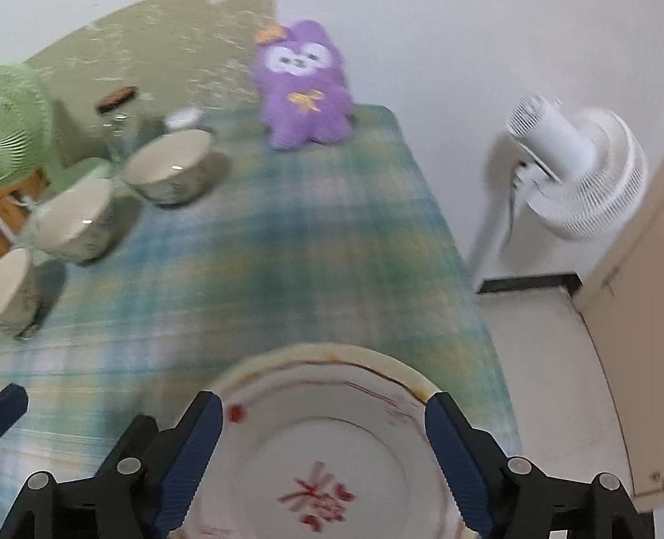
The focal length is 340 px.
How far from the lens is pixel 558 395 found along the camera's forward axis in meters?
0.910

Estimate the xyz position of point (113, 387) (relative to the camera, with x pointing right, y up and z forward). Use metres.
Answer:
(-0.210, -0.107, 0.260)

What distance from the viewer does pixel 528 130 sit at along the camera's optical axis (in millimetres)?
457

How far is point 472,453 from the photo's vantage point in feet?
0.245

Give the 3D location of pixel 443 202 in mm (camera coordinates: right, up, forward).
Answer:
(274, 171, 802)

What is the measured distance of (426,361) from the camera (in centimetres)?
27.0

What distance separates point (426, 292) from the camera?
315 millimetres

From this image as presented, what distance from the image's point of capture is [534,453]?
2.638ft

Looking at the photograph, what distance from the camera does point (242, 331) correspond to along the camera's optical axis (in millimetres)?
296

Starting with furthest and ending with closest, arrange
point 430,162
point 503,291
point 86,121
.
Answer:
point 503,291, point 430,162, point 86,121

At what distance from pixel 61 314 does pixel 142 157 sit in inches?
9.20

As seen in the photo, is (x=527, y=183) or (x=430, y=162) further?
(x=430, y=162)

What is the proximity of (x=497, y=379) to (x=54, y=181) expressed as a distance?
716 mm

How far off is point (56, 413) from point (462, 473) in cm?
37.0

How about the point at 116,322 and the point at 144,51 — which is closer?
the point at 116,322

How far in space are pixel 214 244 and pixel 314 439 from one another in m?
0.245

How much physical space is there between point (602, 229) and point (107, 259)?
0.757m

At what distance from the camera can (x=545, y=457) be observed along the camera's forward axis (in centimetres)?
78.9

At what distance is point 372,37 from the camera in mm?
484

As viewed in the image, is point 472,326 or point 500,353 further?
point 500,353

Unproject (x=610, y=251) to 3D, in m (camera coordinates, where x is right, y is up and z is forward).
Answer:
(0.976, 0.097, 0.896)

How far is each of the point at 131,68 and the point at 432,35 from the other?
21.01 inches

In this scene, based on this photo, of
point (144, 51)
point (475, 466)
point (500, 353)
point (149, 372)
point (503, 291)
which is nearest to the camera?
point (475, 466)
